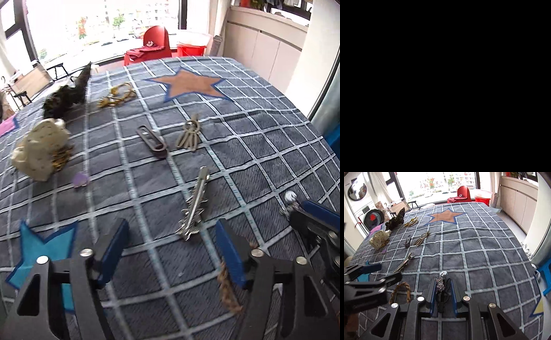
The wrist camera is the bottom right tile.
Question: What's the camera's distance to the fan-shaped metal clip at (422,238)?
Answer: 21.6 centimeters.

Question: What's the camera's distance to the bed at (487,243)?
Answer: 17.6 centimeters.

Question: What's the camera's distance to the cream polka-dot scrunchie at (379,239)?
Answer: 22.7 centimeters.

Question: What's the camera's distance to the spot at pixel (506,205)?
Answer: 121.9 centimeters.

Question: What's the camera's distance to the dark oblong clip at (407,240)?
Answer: 22.7 centimeters.

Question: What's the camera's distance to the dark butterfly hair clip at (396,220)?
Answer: 28.8 centimeters.

